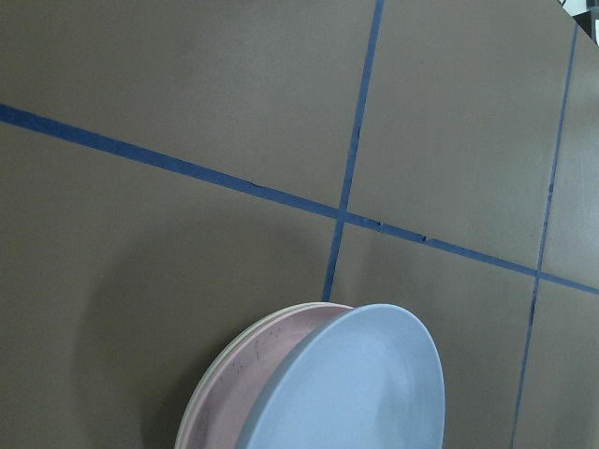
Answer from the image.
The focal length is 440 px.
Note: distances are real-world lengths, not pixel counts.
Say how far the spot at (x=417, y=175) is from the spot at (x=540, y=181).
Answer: About 26.9cm
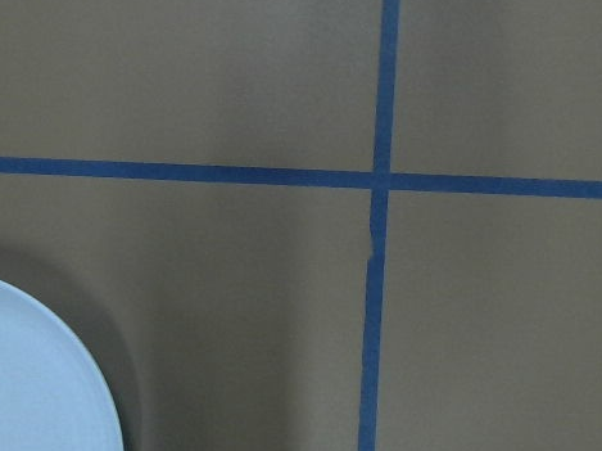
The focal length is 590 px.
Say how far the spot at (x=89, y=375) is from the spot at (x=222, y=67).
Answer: About 19.7cm
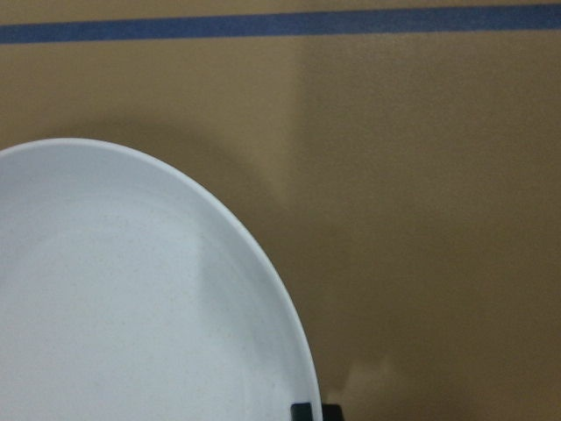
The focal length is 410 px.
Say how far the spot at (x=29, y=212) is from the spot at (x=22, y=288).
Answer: About 3.9cm
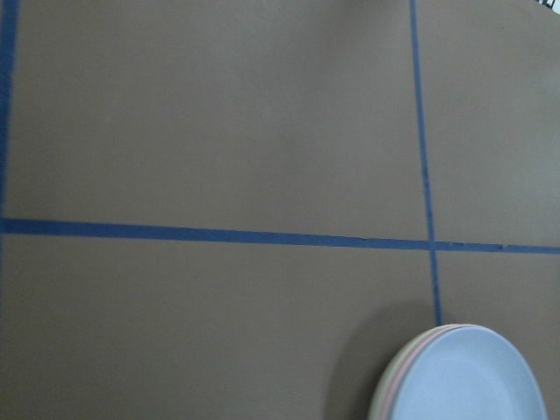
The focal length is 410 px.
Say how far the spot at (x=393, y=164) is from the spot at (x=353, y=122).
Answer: About 6.9cm
